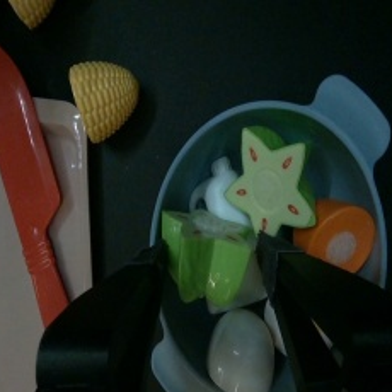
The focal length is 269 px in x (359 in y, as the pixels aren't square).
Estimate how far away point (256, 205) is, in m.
0.142
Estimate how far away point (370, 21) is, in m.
0.170
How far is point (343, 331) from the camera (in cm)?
7.5
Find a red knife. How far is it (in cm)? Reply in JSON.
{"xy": [33, 171], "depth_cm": 18.9}
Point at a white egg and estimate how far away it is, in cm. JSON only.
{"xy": [239, 350], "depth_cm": 13.6}
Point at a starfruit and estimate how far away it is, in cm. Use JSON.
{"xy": [270, 179], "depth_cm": 13.9}
